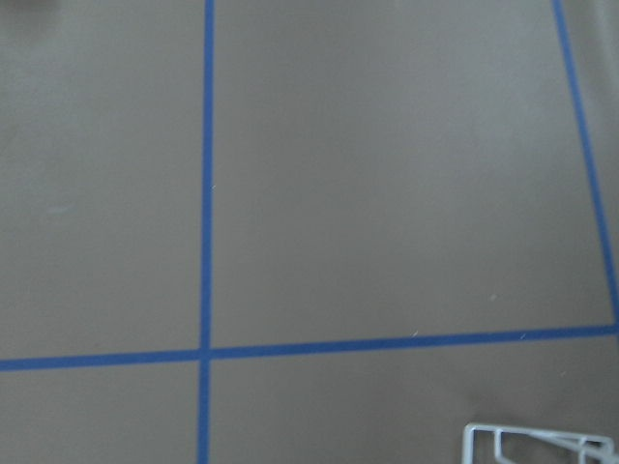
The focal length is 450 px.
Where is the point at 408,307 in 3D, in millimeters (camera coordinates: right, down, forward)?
(97, 73, 441)

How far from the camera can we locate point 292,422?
15.98 inches

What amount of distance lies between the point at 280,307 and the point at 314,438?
12.1cm

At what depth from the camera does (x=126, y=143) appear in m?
0.461

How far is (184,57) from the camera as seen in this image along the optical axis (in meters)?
0.491

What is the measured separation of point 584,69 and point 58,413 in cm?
66.2

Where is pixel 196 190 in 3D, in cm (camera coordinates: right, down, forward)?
(-11.4, -4.4, 45.4)

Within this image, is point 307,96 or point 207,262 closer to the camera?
point 207,262

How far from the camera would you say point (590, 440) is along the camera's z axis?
420 millimetres

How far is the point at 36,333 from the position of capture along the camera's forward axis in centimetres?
40.8

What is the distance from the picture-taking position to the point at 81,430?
0.391 meters

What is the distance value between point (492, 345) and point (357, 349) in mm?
134

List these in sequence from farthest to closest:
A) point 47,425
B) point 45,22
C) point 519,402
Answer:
point 45,22, point 519,402, point 47,425

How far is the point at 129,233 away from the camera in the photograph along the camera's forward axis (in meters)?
0.438

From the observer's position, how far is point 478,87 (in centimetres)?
51.0

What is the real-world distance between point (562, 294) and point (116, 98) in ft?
1.657

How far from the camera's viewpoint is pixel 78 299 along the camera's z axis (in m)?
0.419

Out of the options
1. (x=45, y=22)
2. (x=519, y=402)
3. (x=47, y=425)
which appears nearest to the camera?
(x=47, y=425)

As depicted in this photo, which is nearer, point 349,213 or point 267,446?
point 267,446

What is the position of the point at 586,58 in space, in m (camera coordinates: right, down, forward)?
(0.329, -0.209, 0.531)

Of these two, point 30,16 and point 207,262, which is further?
point 30,16

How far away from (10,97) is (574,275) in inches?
24.17

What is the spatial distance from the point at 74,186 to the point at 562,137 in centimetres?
52.3
